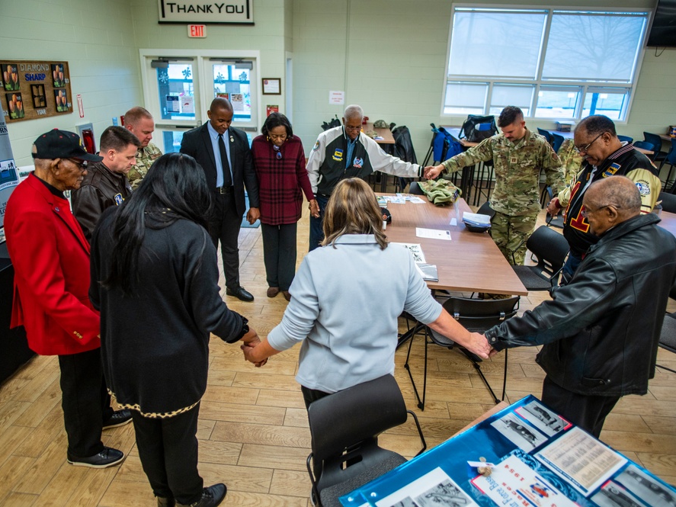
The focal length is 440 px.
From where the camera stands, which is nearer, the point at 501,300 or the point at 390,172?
the point at 501,300

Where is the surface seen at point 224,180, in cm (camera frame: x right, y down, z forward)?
(-91, -59, 353)

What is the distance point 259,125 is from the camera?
6.63m

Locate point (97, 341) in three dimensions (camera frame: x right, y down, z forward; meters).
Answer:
(-1.08, 0.40, 1.97)

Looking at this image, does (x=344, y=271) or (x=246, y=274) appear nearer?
(x=344, y=271)

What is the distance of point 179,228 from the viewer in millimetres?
1432

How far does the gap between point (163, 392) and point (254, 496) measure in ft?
2.90

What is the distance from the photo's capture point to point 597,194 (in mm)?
1749

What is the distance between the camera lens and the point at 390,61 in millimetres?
7499

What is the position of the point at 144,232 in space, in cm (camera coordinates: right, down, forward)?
(-61, -7, 138)

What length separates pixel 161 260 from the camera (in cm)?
141

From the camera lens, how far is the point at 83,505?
2037 mm

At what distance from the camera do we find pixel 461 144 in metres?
6.29

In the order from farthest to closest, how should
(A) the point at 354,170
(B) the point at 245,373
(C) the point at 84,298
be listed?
1. (A) the point at 354,170
2. (B) the point at 245,373
3. (C) the point at 84,298

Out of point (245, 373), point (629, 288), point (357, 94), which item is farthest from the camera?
point (357, 94)

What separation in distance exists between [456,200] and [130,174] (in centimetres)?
290

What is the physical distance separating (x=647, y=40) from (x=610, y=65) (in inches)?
22.7

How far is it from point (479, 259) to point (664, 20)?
6775 millimetres

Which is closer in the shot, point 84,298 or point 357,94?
point 84,298

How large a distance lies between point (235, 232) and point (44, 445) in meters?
1.96

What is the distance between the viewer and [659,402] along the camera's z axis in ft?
9.38

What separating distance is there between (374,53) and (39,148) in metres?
6.69

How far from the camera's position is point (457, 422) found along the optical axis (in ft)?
8.60
